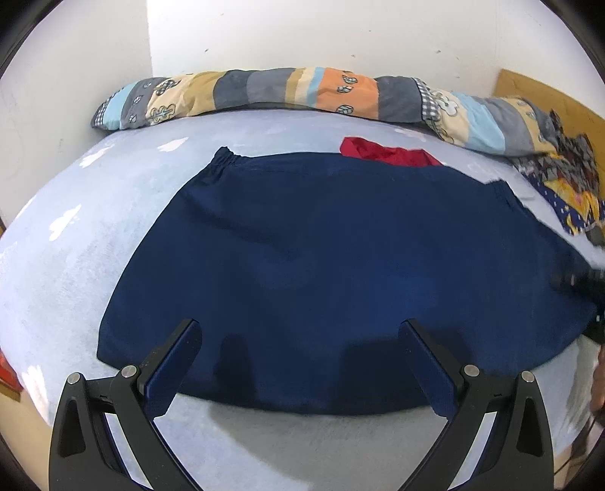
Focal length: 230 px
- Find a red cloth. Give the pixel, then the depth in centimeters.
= x=386, y=153, 33.6 centimetres
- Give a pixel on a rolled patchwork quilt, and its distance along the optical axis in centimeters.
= x=303, y=94, 53.1 centimetres
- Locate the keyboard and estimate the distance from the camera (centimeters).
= Not in frame.
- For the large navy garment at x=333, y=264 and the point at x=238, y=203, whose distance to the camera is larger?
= point at x=238, y=203
